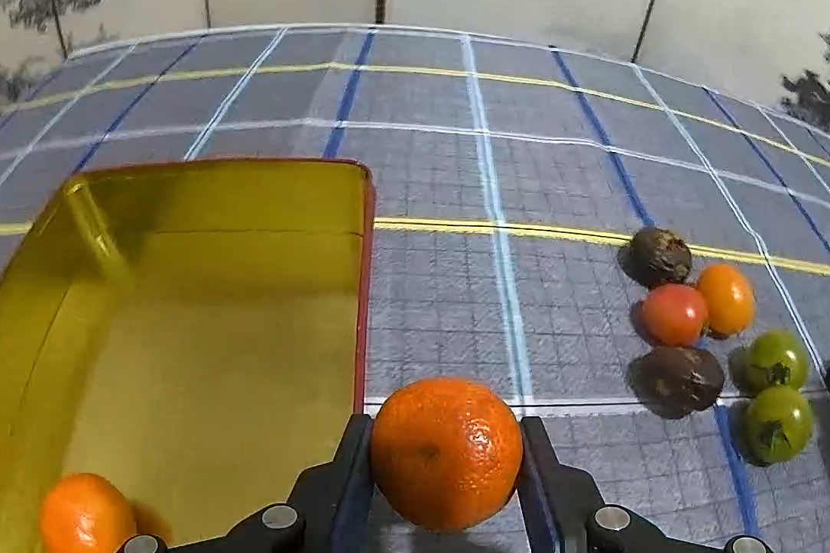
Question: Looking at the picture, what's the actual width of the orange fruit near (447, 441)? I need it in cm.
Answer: 3.4

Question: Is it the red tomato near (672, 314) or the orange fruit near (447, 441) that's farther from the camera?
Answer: red tomato

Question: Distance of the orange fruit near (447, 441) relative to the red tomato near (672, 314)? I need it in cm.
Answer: 15.7

